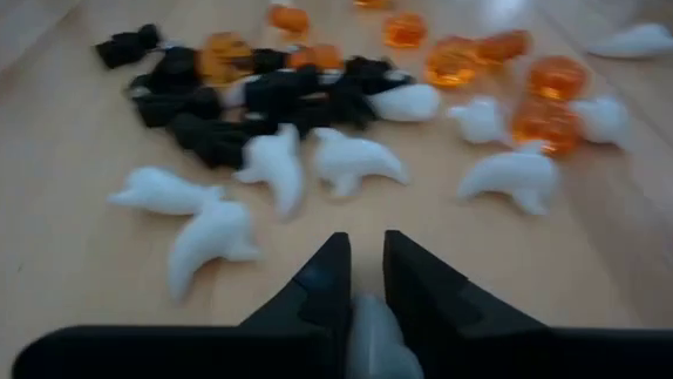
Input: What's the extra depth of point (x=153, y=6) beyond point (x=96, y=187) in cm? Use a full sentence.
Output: From the viewpoint, point (x=153, y=6) is farther than point (x=96, y=187) by approximately 11.1cm.
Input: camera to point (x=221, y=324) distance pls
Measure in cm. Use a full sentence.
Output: The distance from the camera to point (x=221, y=324) is 9.7cm.
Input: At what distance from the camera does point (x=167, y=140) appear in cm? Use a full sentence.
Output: The distance from the camera to point (x=167, y=140) is 15.3cm.
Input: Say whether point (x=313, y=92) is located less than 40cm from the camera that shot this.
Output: Yes.
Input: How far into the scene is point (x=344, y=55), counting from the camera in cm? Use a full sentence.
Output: Point (x=344, y=55) appears at a camera distance of 19.3cm.
